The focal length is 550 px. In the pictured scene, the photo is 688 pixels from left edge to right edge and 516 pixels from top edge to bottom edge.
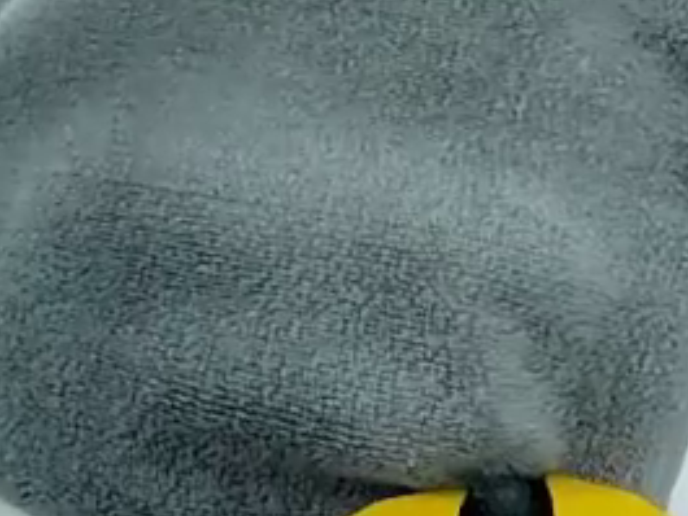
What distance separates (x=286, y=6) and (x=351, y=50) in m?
0.022

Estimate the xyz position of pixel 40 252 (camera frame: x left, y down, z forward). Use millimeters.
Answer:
(83, -1, 132)

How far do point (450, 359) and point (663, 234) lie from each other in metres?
0.056

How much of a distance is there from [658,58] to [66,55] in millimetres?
161

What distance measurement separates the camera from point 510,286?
0.361 feet

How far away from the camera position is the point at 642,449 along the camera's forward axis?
104mm

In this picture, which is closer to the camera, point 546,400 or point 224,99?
point 546,400

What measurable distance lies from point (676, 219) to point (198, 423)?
0.387ft

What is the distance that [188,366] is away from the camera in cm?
12.0

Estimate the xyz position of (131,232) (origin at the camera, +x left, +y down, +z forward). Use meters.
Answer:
(0.053, -0.006, 0.128)

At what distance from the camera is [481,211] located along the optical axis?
0.371ft

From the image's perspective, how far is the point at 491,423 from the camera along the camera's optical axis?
0.347ft

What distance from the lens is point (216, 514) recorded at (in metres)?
0.117

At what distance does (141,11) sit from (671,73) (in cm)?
14.1

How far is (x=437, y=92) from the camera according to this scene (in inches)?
4.70

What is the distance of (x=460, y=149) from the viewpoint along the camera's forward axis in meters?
0.116

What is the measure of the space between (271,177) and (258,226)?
0.037 feet

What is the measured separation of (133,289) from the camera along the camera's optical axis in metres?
0.126

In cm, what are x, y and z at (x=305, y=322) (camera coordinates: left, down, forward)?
(0.8, 1.4, 11.6)
